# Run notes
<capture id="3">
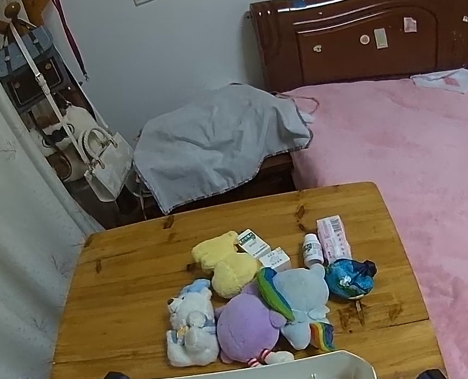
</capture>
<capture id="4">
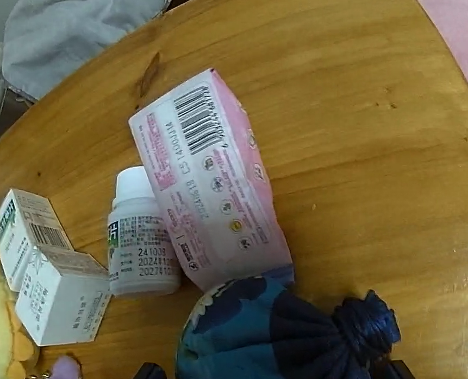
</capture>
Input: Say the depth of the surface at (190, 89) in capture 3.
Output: It's about 134.4 cm away.
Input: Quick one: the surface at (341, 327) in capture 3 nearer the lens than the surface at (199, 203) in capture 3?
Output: yes
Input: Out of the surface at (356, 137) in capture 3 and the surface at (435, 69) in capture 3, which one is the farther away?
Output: Probably the surface at (435, 69) in capture 3.
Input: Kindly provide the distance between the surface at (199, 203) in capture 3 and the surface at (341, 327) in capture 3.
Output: Just about 74.1 cm.
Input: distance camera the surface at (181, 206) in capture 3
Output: I'd say 108.8 cm.
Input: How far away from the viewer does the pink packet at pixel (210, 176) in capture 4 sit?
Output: Maybe 11.9 cm.
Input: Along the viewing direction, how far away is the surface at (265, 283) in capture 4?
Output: Depth: 11.0 cm.
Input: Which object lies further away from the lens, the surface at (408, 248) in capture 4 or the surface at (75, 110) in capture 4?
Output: The farther one is the surface at (75, 110) in capture 4.
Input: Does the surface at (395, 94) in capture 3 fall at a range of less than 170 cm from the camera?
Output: yes
